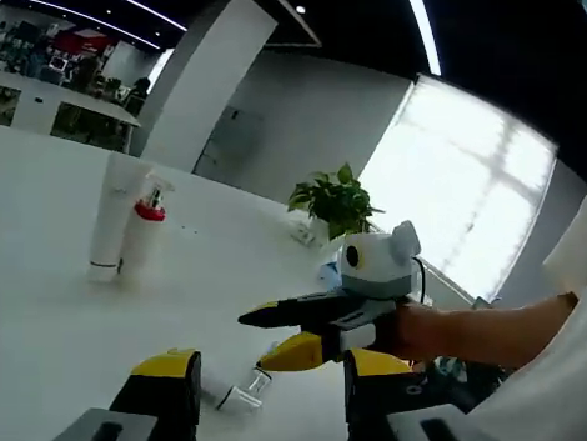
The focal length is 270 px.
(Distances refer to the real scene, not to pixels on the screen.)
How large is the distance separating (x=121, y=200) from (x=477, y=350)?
1.449 feet

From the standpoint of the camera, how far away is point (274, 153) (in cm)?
309.9

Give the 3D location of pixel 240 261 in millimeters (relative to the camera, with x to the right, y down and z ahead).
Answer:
(-128, 100, 626)

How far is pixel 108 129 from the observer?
99.68 inches

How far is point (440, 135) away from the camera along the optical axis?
2.19 meters

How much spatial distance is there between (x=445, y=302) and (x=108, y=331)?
2314 mm

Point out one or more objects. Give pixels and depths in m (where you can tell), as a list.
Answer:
- white tube [113,219]: 0.272 m
- potted plant [337,196]: 1.034 m
- white table [9,290]
- small bottle [245,390]
- white pump bottle [145,237]: 0.311 m

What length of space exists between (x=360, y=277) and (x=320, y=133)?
9.094 feet

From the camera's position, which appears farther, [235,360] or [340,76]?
[340,76]

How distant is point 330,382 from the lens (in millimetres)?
375

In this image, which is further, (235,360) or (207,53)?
(207,53)

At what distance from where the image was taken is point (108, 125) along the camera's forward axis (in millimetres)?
2509

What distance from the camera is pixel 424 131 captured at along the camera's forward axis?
2.27 meters

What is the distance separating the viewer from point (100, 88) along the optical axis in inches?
85.56

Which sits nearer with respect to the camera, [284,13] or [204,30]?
[204,30]

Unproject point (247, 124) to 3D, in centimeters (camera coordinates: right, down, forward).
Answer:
(-58.2, -127.5, 329.0)

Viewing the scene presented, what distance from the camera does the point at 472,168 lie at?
1.99 metres

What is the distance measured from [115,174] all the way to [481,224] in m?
2.50
